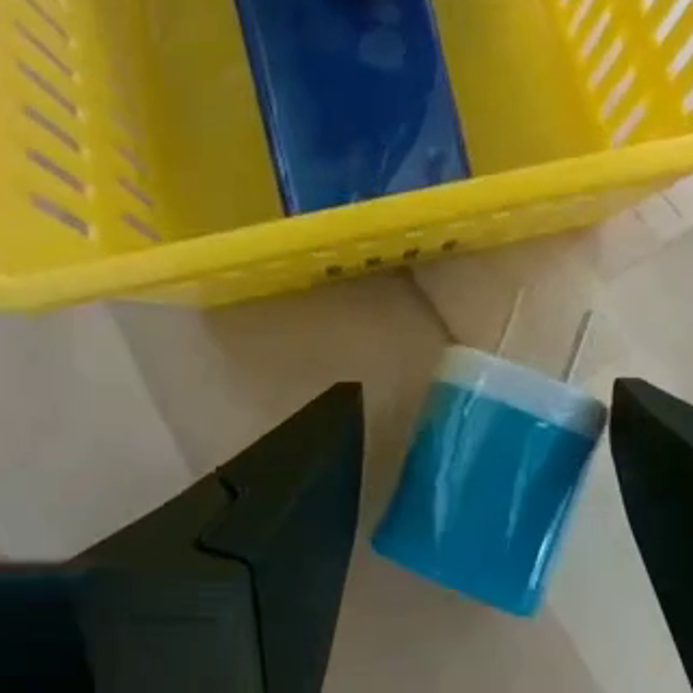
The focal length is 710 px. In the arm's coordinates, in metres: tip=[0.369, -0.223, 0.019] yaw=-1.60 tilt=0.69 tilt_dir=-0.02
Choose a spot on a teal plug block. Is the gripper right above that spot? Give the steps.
Teal plug block: pixel (495, 484)
Spot straight below the gripper: (505, 417)
Offset right in the picture ≈ -0.002 m
Offset up in the picture ≈ -0.011 m
Picture right, in the arm's axes = (cos(yaw), sin(yaw)) = (cos(-1.60), sin(-1.60)) = (-0.029, -1.000)
Picture up, in the arm's axes = (-sin(yaw), cos(yaw)) = (1.000, -0.029)
Move = offset right × picture right + offset up × picture up = -0.002 × (-0.029, -1.000) + (-0.011) × (1.000, -0.029) = (-0.011, 0.002) m
New position = tip + move = (0.369, -0.223) + (-0.011, 0.002) = (0.358, -0.221) m
Distance to move = √((-0.011)² + 0.002²) = 0.011 m
Lined up (within 0.02 m)? 0.011 < 0.02, so yes
